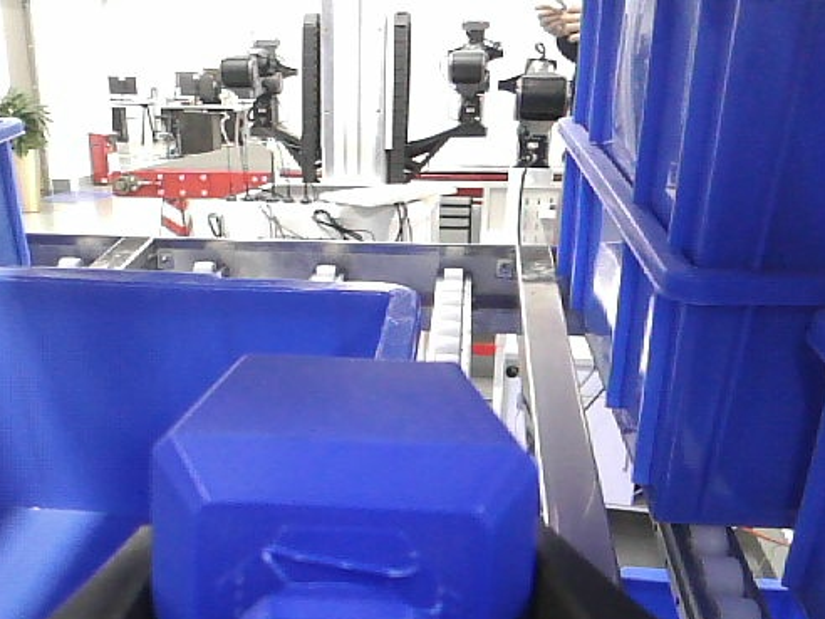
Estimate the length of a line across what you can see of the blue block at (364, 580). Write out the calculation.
Real size: about 4.3 cm
Edges: (153, 580), (532, 580)
Size in the image = 532 - 153 = 379 px
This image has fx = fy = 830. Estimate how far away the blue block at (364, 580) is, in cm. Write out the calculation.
Depth = focal length * real size / size in the image = 830 * 4.3 / 379 = 9.4 cm
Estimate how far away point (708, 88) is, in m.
0.449
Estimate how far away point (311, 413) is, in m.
0.105
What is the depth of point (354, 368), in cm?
14.7
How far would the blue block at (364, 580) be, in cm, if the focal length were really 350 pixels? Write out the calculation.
Depth = focal length * real size / size in the image = 350 * 4.3 / 379 = 4.0 cm
